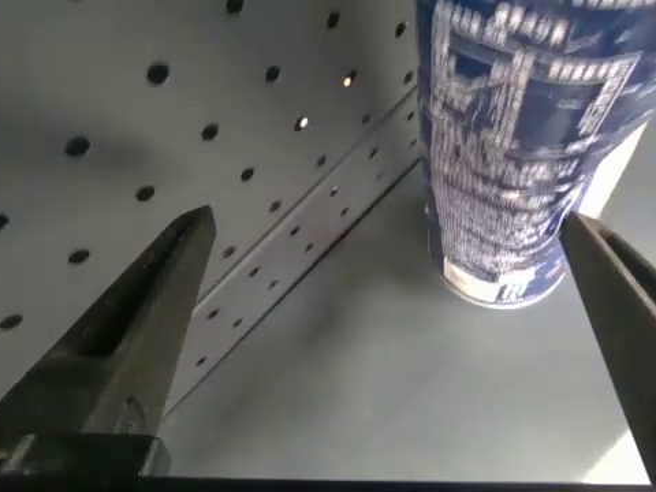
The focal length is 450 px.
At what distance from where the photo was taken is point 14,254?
0.115 metres

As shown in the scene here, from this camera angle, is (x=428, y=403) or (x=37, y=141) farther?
(x=428, y=403)

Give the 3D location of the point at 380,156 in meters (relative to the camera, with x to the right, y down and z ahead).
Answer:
(0.026, -0.043, 0.214)

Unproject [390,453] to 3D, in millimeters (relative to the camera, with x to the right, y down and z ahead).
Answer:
(28, 92, 196)

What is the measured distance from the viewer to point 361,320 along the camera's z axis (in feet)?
0.731

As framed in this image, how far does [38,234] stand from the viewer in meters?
0.116

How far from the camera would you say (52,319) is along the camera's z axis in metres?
0.137

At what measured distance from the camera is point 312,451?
206mm

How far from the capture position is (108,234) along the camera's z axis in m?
0.132

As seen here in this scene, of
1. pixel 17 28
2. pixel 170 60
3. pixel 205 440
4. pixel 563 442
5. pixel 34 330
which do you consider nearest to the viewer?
pixel 17 28

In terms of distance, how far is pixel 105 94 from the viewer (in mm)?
104

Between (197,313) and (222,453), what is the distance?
0.076 metres

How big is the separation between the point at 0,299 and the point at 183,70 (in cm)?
7.7

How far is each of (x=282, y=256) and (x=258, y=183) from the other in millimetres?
53

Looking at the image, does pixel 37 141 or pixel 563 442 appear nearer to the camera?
pixel 37 141

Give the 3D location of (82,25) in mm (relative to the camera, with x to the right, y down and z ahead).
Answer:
(-49, -44, 92)

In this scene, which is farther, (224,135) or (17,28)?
(224,135)

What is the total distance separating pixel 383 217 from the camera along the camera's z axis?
0.786 feet

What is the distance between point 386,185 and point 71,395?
189 millimetres

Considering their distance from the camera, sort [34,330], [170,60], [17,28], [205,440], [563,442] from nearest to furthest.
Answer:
[17,28]
[170,60]
[34,330]
[563,442]
[205,440]

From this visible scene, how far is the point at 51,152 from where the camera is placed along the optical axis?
0.104 meters

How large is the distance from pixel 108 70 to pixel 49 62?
0.012m

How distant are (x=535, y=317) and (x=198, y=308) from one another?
0.150m
